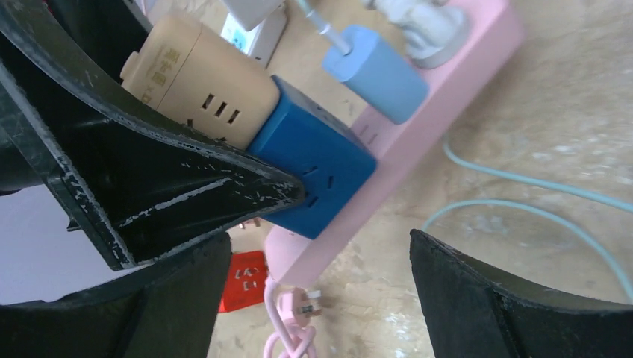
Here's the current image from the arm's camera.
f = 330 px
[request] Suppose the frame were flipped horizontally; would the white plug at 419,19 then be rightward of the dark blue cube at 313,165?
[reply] No
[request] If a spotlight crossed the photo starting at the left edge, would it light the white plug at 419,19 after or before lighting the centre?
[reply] After
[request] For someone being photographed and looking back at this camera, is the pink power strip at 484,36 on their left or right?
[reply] Left
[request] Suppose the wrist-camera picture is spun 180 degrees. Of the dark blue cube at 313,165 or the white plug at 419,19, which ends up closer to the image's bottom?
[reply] The white plug
